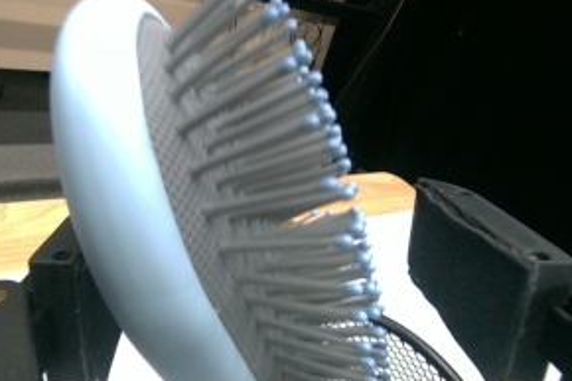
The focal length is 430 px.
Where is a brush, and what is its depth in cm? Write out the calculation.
Position in the image: (202, 149)
Endpoints: (81, 245), (340, 180)
Apparent size = √((340 − 81)² + (245 − 180)²) = 267 px
Actual size ≈ 3.2 cm
Depth = focal length × actual size / apparent size = 430 × 3.2 / 267 = 5.2 cm
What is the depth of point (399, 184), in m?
0.57
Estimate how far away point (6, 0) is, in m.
1.08
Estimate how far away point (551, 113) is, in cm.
106.5
